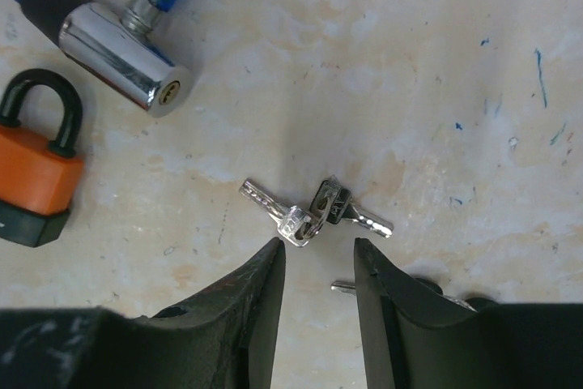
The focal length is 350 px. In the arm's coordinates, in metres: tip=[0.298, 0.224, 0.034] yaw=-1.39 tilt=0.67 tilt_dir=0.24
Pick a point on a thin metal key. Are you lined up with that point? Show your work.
Thin metal key: at (297, 223)
Where the gripper would land if lowered vertically: (322, 233)
Gap right in the picture ~ -0.011 m
Gap up in the picture ~ 0.005 m
Picture right, in the arm's axes = (cos(yaw), sin(yaw)) = (cos(-1.39), sin(-1.39)) = (0.180, -0.984)
Picture up, in the arm's axes = (-sin(yaw), cos(yaw)) = (0.984, 0.180)
Move = gap right * picture right + gap up * picture up = -0.011 * (0.180, -0.984) + 0.005 * (0.984, 0.180) = (0.003, 0.012) m
Goal = tip + move = (0.298, 0.224) + (0.003, 0.012) = (0.301, 0.236) m
Length of the move = sqrt(0.003**2 + 0.012**2) = 0.012 m
Lined up (within 0.02 m)? 0.012 < 0.02, so yes
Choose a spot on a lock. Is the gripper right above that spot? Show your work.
Lock: at (35, 165)
Where the gripper would land if lowered vertically: (322, 233)
Gap right in the picture ~ -0.118 m
Gap up in the picture ~ 0.034 m
Picture right, in the arm's axes = (cos(yaw), sin(yaw)) = (cos(-1.39), sin(-1.39)) = (0.180, -0.984)
Picture up, in the arm's axes = (-sin(yaw), cos(yaw)) = (0.984, 0.180)
Move = gap right * picture right + gap up * picture up = -0.118 * (0.180, -0.984) + 0.034 * (0.984, 0.180) = (0.012, 0.122) m
Goal = tip + move = (0.298, 0.224) + (0.012, 0.122) = (0.310, 0.346) m
Length of the move = sqrt(0.012**2 + 0.122**2) = 0.123 m
Lined up (within 0.02 m)? 0.123 >= 0.02, so no
